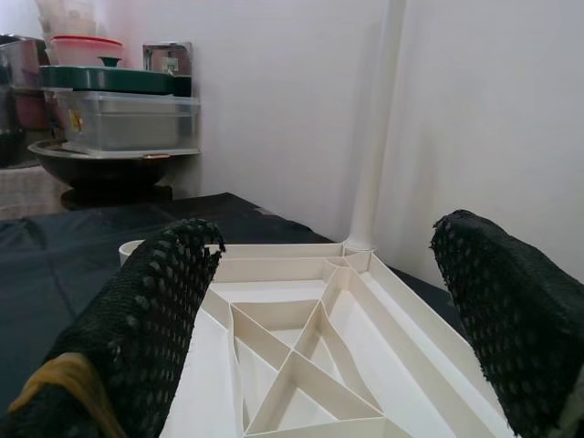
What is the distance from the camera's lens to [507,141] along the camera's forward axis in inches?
19.89

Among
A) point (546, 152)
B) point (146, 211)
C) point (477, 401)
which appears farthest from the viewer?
point (146, 211)

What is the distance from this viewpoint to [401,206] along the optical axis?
0.62 metres

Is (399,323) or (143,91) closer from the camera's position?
(399,323)

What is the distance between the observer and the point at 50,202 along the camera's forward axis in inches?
44.36

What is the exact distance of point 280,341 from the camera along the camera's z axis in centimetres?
36.8

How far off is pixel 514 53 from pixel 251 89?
534 mm

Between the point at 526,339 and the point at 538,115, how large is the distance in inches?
20.20

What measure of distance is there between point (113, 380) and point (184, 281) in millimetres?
26

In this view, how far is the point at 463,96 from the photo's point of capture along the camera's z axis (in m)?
0.54

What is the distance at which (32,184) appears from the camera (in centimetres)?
108.8

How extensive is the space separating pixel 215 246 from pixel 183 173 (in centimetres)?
108.4

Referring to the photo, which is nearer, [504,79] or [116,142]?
[504,79]

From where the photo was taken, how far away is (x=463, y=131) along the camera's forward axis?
21.36 inches

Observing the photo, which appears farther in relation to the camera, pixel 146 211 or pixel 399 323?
pixel 146 211

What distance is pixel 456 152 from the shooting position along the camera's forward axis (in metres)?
0.55

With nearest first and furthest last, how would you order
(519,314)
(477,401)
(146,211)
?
(519,314) < (477,401) < (146,211)

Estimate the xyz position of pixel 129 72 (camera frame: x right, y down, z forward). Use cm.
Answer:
(-39.7, -33.2, 88.6)

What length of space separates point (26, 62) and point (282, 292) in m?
1.10

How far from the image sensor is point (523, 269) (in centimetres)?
6.9

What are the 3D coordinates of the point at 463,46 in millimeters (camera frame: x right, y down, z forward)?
(237, -233, 529)

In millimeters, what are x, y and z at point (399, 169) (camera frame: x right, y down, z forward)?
(172, -71, 617)

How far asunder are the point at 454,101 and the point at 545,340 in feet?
1.81
